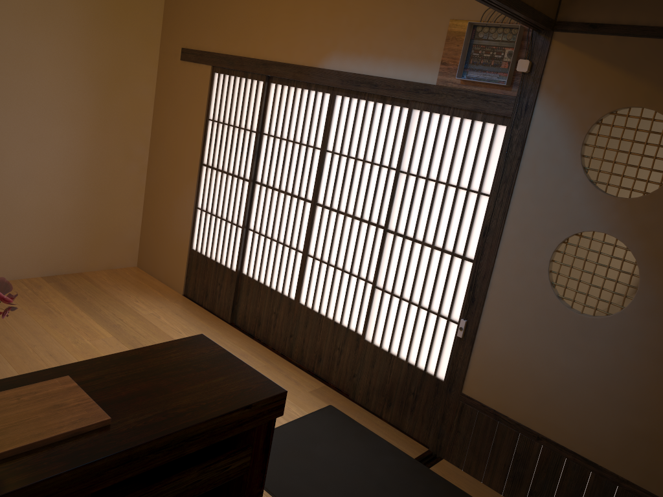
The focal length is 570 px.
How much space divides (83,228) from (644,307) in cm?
442

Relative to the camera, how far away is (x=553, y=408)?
2948mm

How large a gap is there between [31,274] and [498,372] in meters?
3.90

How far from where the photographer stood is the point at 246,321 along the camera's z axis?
4.63 metres

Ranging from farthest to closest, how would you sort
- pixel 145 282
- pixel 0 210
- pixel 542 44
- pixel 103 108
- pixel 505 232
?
pixel 145 282, pixel 103 108, pixel 0 210, pixel 505 232, pixel 542 44

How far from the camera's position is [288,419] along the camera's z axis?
11.5 ft

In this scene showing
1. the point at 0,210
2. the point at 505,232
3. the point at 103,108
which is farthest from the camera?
the point at 103,108

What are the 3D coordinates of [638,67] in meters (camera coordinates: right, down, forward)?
(1.39, -0.75, 2.60)

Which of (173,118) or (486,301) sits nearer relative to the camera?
(486,301)

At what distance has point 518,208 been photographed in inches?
119

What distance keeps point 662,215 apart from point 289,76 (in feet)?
8.34

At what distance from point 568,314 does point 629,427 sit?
0.58 m

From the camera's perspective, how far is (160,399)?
1740 mm

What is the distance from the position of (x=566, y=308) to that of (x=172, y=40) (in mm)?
3914

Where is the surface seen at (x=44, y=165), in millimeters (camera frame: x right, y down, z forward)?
(-2350, -546, 4707)

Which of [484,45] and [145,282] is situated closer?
[484,45]

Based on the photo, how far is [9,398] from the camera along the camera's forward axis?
1.58m

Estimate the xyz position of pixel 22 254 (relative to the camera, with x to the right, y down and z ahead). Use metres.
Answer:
(-2.57, 0.19, 4.78)

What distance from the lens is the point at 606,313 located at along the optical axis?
2.77 m

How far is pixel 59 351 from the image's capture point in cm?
381

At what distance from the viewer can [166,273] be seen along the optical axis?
208 inches

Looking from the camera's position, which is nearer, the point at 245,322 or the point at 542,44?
the point at 542,44

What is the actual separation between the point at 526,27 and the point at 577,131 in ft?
1.98
